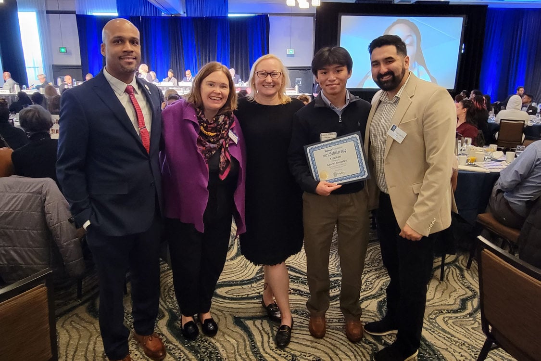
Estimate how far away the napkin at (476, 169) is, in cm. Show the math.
Edges: (458, 167), (489, 170)
Real span ~ 28.1 cm
Apparent span = sqrt((489 - 458)**2 + (170 - 167)**2) = 31 px
Focal length ~ 360 px
Distance = focal length * real span / apparent span = 360 * 28.1 / 31 = 326.3 cm
